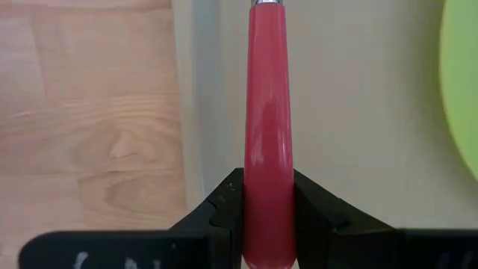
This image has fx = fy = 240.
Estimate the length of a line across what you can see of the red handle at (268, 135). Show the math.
Actual size ≈ 1.6 cm
Opposite edges: (246, 136), (290, 135)
Apparent size = sqrt((290 - 246)^2 + (136 - 135)^2) = 44 px
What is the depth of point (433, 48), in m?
0.131
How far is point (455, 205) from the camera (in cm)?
15.4
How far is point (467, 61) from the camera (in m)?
0.123
